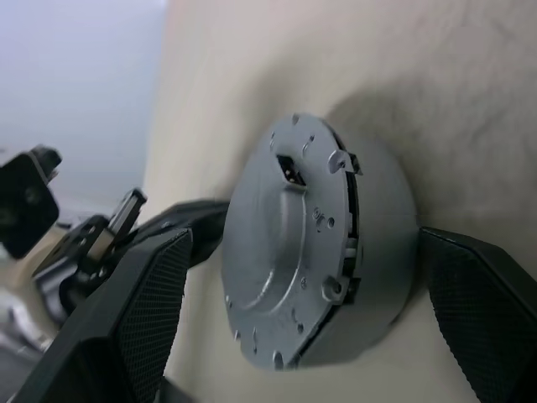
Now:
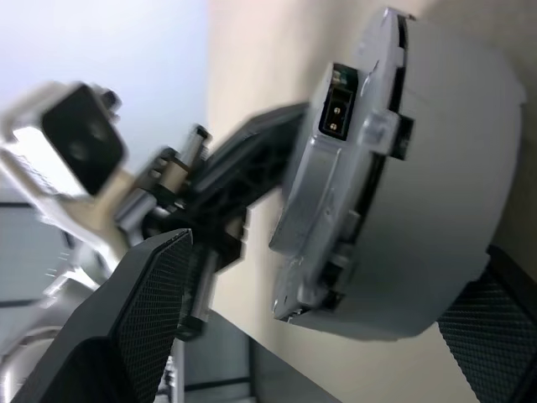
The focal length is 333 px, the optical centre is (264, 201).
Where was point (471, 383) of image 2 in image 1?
on the gripper
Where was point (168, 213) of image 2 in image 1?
[91, 281]
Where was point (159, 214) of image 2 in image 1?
[82, 282]
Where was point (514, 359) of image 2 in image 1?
on the gripper
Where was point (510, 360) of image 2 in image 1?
on the gripper
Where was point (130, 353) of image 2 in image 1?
on the gripper
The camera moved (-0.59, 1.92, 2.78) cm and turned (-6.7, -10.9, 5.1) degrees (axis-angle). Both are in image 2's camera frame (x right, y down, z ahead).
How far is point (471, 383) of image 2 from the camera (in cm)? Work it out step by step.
Match in image 1: it moves with the camera, so can't triangulate
Depth by eye ≈ 7.1 cm
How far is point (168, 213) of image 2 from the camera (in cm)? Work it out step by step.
Match in image 1: (91, 281)
Lens distortion: small
With the camera's turn undone = (91, 281) rotated by (6.7, 10.9, -5.1) degrees = (173, 247)
Shift in y = 247 - 213 = 34 px
Pixels from centre = 247 - 201 = 46 px
Depth = (focal length · move down - pixels from centre · move ahead) / shift = (333 · 1.92 - 46 · 2.78) / 34 = (639.36 - 127.88) / 34 = 511.48 / 34 = 15.0 cm
